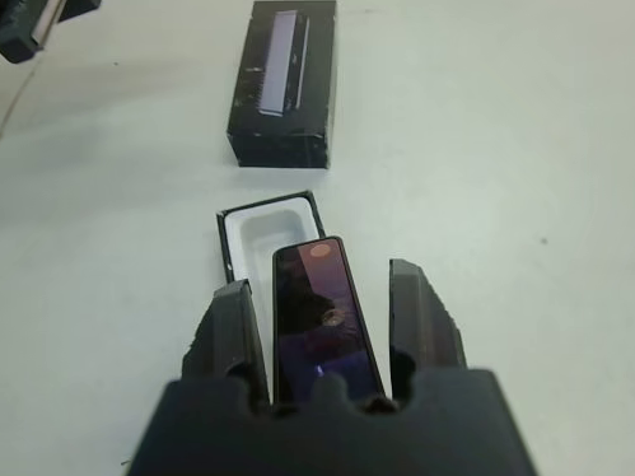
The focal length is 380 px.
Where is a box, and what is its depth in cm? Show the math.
Pixel: (280, 122)
Endpoints: (237, 81), (334, 85)
Size in pixels = sqrt((334 - 237)^2 + (85 - 81)^2) = 97 px
Actual size ≈ 5.4 cm
Depth = focal length * actual size / size in pixels = 380 * 5.4 / 97 = 21.2 cm
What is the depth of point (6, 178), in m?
0.218
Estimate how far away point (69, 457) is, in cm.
16.1
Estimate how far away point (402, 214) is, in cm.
20.3
